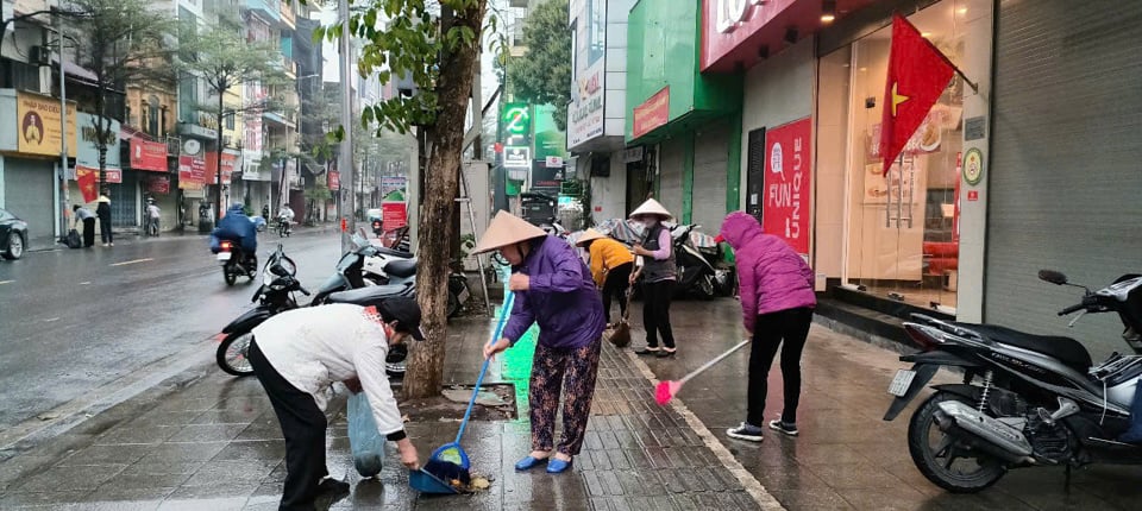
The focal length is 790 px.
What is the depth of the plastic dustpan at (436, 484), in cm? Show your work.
Opposite edges: (411, 471), (457, 493)
Physical span ≈ 27.6 cm
Apparent span = √((457 - 411)² + (493 - 471)²) = 51 px
Depth = focal length · physical span / apparent span = 790 · 27.6 / 51 = 427.5 cm
